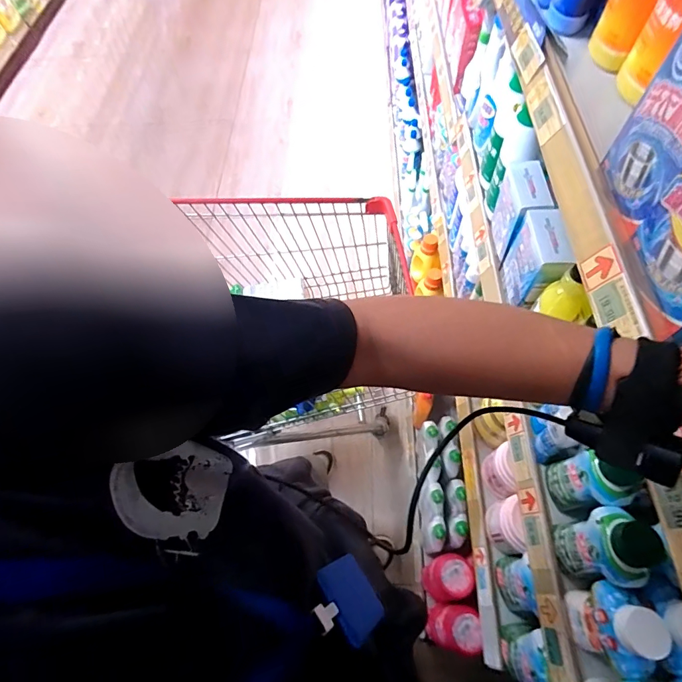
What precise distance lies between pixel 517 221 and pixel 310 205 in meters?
0.455

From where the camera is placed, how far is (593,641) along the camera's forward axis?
1.588 feet

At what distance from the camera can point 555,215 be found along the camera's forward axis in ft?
2.094

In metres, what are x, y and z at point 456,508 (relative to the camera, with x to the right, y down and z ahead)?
(0.293, 0.424, 1.054)

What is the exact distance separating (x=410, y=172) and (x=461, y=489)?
118.9cm

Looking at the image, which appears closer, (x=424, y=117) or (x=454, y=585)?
(x=454, y=585)

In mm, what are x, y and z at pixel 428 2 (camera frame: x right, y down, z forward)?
(307, -1181, 1455)

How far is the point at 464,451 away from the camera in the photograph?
99.0cm

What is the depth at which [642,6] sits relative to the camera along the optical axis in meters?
0.496

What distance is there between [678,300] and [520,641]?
658 mm

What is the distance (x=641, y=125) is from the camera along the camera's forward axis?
0.393 meters

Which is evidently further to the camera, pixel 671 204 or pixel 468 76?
pixel 468 76

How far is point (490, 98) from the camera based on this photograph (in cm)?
85.6

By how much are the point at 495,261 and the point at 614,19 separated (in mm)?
380

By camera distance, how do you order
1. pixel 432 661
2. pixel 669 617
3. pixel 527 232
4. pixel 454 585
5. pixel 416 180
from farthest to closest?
pixel 416 180 → pixel 432 661 → pixel 454 585 → pixel 527 232 → pixel 669 617

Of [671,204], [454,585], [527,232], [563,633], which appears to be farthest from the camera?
[454,585]

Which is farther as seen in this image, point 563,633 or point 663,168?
point 563,633

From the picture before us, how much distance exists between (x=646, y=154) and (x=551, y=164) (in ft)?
0.570

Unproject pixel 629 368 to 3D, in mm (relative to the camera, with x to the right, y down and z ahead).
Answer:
(172, 16, 249)

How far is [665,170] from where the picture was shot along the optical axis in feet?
1.189

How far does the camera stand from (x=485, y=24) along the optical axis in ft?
2.987

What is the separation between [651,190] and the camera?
1.241ft

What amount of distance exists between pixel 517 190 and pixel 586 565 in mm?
561
